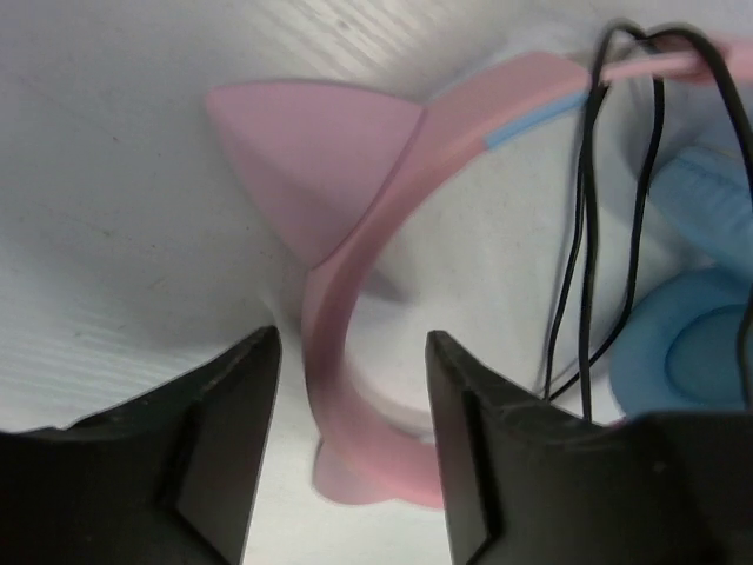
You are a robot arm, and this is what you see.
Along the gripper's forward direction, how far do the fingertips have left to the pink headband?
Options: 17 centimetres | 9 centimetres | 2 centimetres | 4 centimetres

2 centimetres

